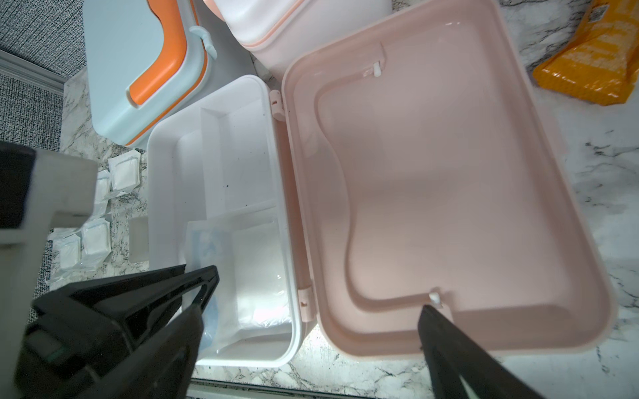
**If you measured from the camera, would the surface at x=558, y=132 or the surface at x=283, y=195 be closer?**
the surface at x=283, y=195

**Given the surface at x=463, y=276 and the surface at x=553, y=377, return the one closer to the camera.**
the surface at x=463, y=276

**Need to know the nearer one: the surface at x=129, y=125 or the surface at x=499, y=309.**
the surface at x=499, y=309

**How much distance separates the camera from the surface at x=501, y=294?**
14.3 centimeters

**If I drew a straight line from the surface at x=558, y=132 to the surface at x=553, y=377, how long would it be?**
20.1 centimeters

